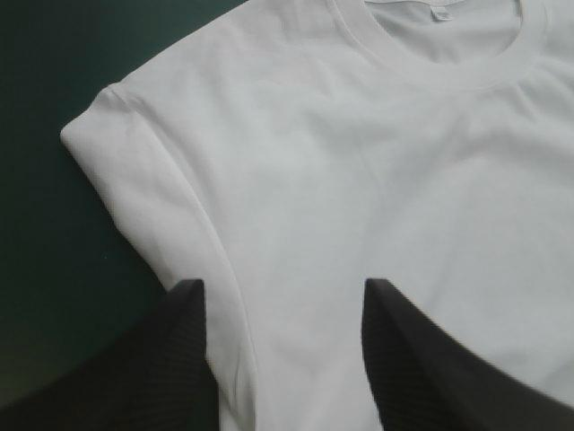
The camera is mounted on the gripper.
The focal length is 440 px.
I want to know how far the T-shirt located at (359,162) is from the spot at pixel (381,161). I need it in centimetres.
1.6
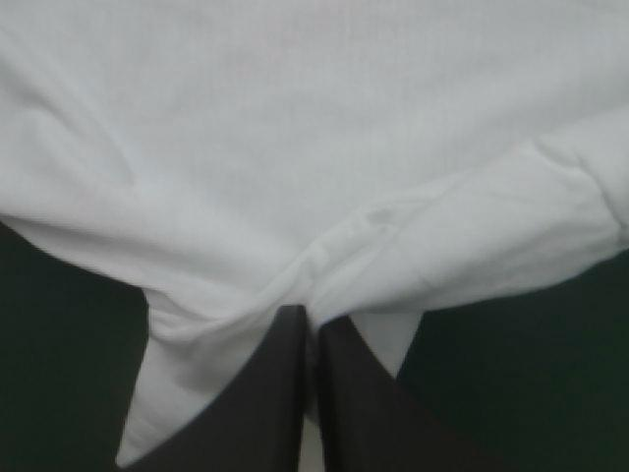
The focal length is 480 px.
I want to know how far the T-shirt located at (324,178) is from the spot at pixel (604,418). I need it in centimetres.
11.6
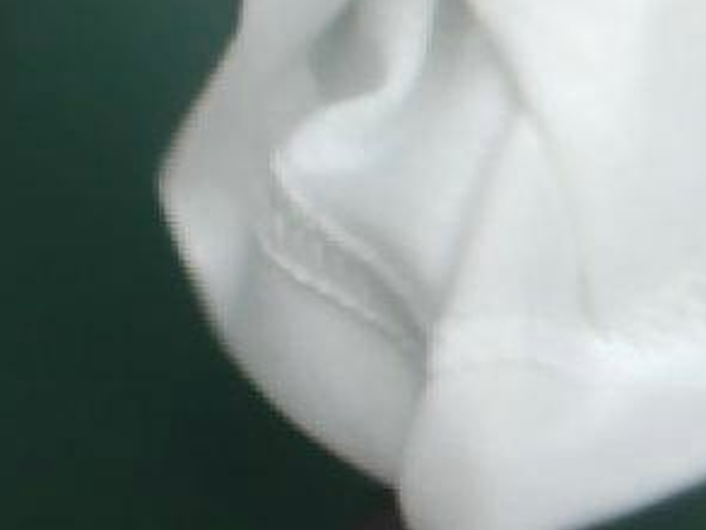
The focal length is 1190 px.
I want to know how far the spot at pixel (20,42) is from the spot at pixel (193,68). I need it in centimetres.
2.6
